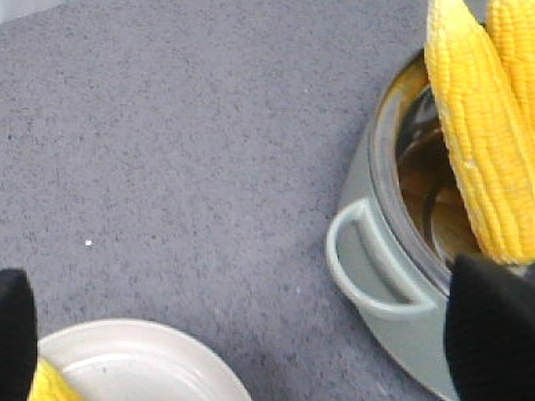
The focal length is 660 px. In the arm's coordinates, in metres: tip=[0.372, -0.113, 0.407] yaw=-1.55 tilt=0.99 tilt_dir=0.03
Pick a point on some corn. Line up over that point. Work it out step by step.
Corn: pixel (526, 31)
Going straight down, the gripper lands: below the picture
Gap right in the picture ≈ 0.181 m
Gap up in the picture ≈ 0.242 m
Picture right, in the arm's axes = (cos(yaw), sin(yaw)) = (cos(-1.55), sin(-1.55)) = (0.021, -1.000)
Picture up, in the arm's axes = (-sin(yaw), cos(yaw)) = (1.000, 0.021)
Move = gap right × picture right + gap up × picture up = 0.181 × (0.021, -1.000) + 0.242 × (1.000, 0.021) = (0.246, -0.176) m
New position = tip + move = (0.372, -0.113) + (0.246, -0.176) = (0.618, -0.289) m
Length of the move = √(0.246² + (-0.176)²) = 0.302 m
Lined up before the move (within 0.02 m)? 0.302 ≥ 0.02, so no
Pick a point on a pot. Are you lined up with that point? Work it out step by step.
Pot: pixel (398, 228)
Going straight down, the gripper lands: below the picture
Gap right in the picture ≈ 0.092 m
Gap up in the picture ≈ 0.122 m
Picture right, in the arm's axes = (cos(yaw), sin(yaw)) = (cos(-1.55), sin(-1.55)) = (0.021, -1.000)
Picture up, in the arm's axes = (-sin(yaw), cos(yaw)) = (1.000, 0.021)
Move = gap right × picture right + gap up × picture up = 0.092 × (0.021, -1.000) + 0.122 × (1.000, 0.021) = (0.124, -0.089) m
New position = tip + move = (0.372, -0.113) + (0.124, -0.089) = (0.496, -0.202) m
Length of the move = √(0.124² + (-0.089)²) = 0.153 m
Lined up (within 0.02 m)? 0.153 ≥ 0.02, so no
